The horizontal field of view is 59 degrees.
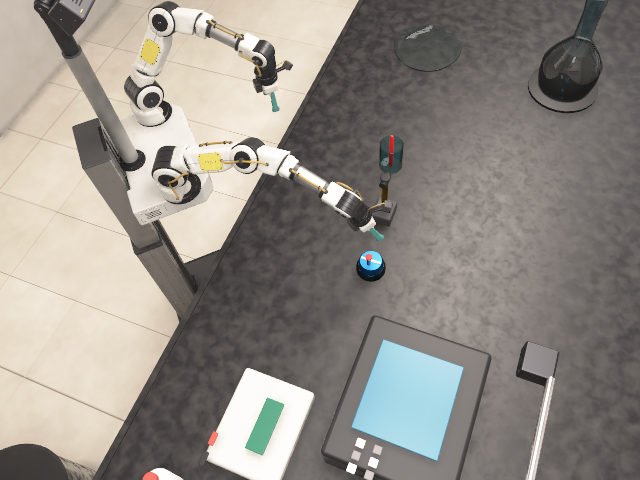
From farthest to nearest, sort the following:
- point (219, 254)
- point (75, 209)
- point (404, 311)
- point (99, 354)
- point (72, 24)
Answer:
1. point (75, 209)
2. point (99, 354)
3. point (219, 254)
4. point (404, 311)
5. point (72, 24)

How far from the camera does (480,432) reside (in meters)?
1.703

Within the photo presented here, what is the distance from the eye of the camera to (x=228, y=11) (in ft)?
13.844

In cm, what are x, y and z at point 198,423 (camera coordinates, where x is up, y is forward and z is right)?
(-57.5, 177.7, -38.1)

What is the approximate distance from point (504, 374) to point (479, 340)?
130mm

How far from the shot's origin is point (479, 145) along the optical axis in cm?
226.3

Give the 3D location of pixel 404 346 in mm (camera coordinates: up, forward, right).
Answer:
(-320, 1703, 254)

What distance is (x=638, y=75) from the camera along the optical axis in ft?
7.856

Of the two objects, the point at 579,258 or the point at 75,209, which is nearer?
the point at 579,258

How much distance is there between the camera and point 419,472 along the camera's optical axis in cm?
152.8

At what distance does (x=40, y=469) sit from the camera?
85.26 inches

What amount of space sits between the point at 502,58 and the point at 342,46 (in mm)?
717

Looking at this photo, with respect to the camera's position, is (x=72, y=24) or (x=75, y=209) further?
(x=75, y=209)

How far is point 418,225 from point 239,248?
66.6 cm

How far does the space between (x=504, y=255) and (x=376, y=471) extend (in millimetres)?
891

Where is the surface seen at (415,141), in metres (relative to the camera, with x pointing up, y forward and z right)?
(0.399, 2.297, 0.387)

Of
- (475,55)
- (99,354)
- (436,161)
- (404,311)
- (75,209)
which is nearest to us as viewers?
(404,311)

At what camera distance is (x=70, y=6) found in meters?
1.328

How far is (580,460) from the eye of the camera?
164.4 cm

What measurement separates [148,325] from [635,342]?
221.9 centimetres

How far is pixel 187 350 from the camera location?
1.905 meters

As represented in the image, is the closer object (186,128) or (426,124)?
(186,128)

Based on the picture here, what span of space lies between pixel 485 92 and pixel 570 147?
16.75 inches
